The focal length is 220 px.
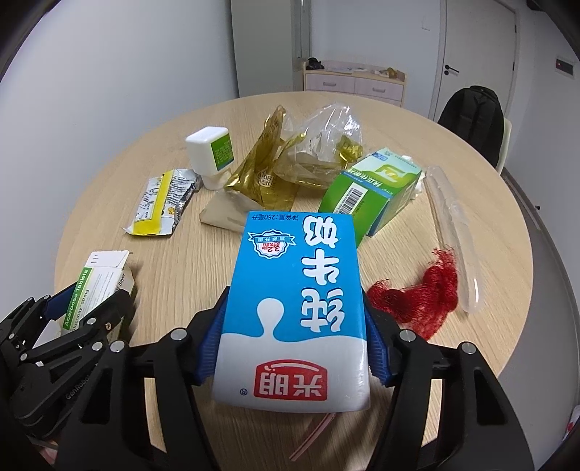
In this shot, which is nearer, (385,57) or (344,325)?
(344,325)

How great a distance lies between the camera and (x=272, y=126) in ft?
0.67

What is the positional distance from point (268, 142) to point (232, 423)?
0.23 m

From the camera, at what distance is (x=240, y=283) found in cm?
10.3

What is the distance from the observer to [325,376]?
0.244 ft

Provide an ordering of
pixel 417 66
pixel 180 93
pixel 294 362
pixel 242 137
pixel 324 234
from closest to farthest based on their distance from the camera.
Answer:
pixel 294 362, pixel 324 234, pixel 242 137, pixel 180 93, pixel 417 66

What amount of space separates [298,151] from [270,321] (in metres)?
0.15

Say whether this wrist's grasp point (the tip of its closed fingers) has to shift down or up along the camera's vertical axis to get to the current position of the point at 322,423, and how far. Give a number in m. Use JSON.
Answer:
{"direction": "down", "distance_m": 0.070}

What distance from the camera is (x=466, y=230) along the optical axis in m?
0.19

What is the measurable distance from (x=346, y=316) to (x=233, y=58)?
1.70m

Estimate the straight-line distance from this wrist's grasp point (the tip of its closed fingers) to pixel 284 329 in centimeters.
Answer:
4.1

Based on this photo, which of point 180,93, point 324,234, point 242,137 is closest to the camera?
point 324,234

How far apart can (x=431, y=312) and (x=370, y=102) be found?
0.61 m

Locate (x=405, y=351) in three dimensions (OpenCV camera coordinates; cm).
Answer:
(4.1, 4.3, 6.8)

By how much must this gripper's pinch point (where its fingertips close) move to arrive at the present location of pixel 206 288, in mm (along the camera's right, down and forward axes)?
(-70, 4, 30)

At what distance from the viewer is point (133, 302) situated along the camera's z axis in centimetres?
14.8

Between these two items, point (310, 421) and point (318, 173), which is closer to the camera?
point (310, 421)

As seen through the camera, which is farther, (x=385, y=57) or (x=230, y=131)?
(x=385, y=57)

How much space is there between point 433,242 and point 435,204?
6.4 centimetres

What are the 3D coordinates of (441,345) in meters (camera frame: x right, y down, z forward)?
(0.101, 0.076, 0.117)

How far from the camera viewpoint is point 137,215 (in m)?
0.20

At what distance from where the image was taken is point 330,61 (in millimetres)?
1469

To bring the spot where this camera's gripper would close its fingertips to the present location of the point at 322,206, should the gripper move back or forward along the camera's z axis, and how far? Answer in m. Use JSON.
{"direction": "forward", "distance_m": 0.047}

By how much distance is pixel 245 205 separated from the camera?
0.17 meters

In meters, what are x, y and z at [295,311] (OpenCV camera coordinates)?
(0.000, 0.033, 0.094)

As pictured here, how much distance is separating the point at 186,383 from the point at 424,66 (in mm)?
2457

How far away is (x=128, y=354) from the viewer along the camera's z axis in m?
0.06
